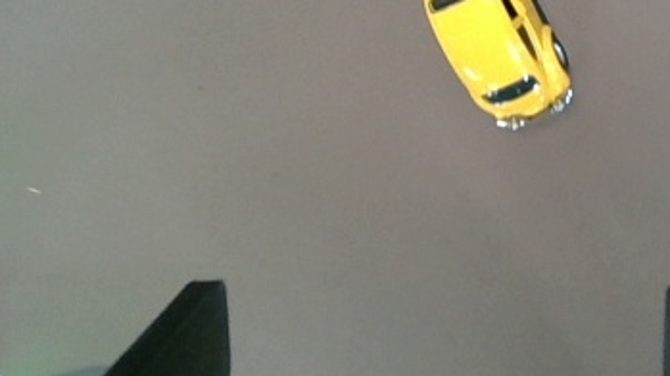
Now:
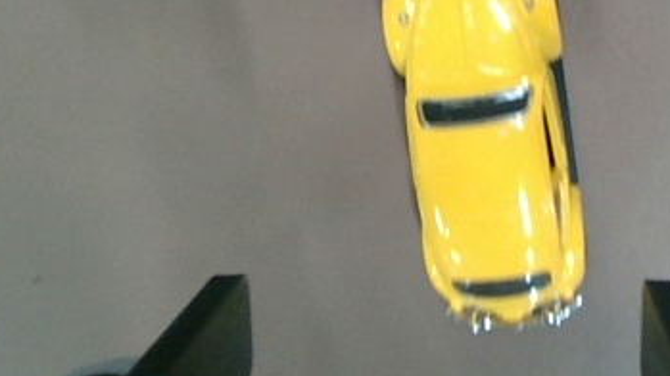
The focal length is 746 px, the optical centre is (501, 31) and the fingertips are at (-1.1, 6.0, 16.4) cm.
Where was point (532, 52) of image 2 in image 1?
out of view
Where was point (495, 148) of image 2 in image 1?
[476, 13]
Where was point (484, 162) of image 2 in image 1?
[473, 23]
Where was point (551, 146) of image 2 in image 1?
[511, 4]
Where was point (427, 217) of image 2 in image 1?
[456, 63]
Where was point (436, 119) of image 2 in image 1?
[439, 7]
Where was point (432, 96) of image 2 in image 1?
out of view
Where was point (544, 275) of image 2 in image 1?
[533, 78]
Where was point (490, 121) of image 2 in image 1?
[467, 0]
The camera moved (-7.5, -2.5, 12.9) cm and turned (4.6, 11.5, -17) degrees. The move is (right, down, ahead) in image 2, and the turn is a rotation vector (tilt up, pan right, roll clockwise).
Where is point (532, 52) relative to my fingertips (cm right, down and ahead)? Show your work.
Same point in image 1: out of view, so can't triangulate
Depth by eye: about 19.4 cm
Right of the camera = (x - centre x) * depth / focal length = (532 - 501) * 19.4 / 746 = 0.8 cm
Down from the camera = (y - centre y) * depth / focal length = (52 - 31) * 19.4 / 746 = 0.5 cm
From the fingertips = (right, down, depth) - fingertips = (0.8, 0.5, 19.4) - (-1.1, 6.0, 16.4) = (1.9, -5.5, 3.0) cm
Between the fingers? no
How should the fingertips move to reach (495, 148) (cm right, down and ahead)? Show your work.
Same point in image 1: (476, 13)
Lens distortion: small
Corrected for the turn = (476, 13) rotated by (-4.6, -11.5, 17) degrees = (323, 43)
Parallax in x = 323 - 495 = -172 px
Pixels from centre = 323 - 501 = -178 px
Depth = (focal length * move right - pixels from centre * move ahead) / parallax = (746 * (-7.5) - (-178) * 12.9) / (-172) = (-5595 - (-2296.2)) / (-172) = -3298.8 / (-172) = 19.2 cm
Right of the camera = (x - centre x) * depth / focal length = (495 - 501) * 19.2 / 746 = -0.2 cm
Down from the camera = (y - centre y) * depth / focal length = (148 - 31) * 19.2 / 746 = 3.0 cm
From the fingertips = (right, down, depth) - fingertips = (-0.2, 3.0, 19.2) - (-1.1, 6.0, 16.4) = (0.9, -3.0, 2.8) cm
Between the fingers? no
